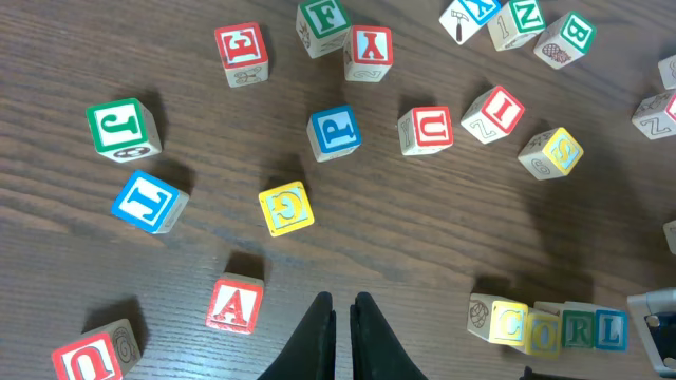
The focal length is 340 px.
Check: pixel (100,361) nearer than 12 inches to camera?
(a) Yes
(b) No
a
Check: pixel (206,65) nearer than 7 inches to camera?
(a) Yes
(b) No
b
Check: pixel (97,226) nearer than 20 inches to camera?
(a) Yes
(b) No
a
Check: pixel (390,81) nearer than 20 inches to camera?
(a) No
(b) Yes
b
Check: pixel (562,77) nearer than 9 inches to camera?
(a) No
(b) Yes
a
